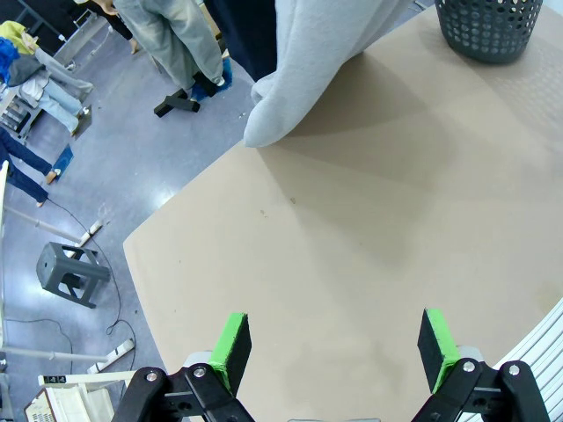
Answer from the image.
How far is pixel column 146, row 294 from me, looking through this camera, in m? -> 0.588 meters
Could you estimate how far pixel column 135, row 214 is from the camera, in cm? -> 191.5 centimeters
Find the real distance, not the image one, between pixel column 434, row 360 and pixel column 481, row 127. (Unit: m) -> 0.490 meters
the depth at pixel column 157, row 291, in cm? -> 58.0 centimeters
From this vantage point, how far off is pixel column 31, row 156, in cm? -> 223.9 centimeters
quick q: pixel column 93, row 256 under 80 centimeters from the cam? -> Nope
